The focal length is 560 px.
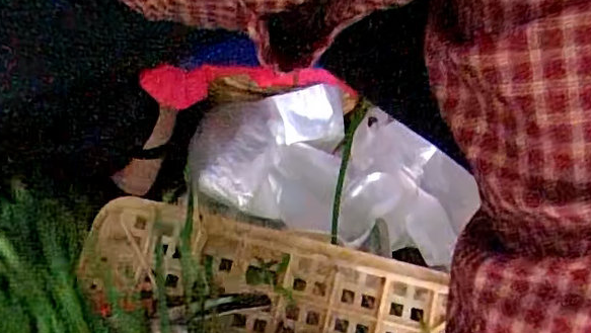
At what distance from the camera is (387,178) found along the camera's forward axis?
61.6cm

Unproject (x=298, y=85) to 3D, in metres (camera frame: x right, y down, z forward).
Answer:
(0.003, -0.088, 0.617)

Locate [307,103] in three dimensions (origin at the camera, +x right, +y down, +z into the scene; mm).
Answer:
(13, -69, 621)

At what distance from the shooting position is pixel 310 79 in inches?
24.45

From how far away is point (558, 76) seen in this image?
7.53 inches

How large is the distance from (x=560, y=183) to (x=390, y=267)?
34.3cm

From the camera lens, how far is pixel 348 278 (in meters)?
0.529

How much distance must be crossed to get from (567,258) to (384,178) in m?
0.410

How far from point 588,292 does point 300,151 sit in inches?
18.10

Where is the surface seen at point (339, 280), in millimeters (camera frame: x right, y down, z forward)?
(41, 108, 528)

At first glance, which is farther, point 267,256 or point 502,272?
point 267,256

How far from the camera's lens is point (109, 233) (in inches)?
21.14

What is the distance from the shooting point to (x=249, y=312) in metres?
0.524

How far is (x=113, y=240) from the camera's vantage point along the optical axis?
1.756 ft

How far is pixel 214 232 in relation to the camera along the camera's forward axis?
546 mm

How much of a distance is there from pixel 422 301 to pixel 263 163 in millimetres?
200

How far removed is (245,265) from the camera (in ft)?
1.763

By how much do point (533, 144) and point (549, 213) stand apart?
26 mm

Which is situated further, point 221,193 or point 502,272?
point 221,193

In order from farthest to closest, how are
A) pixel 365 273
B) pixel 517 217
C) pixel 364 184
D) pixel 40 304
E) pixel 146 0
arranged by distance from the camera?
1. pixel 364 184
2. pixel 365 273
3. pixel 40 304
4. pixel 146 0
5. pixel 517 217

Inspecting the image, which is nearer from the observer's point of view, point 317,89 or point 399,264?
point 399,264

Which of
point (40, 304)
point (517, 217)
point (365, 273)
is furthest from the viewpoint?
point (365, 273)

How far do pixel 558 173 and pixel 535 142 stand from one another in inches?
0.53
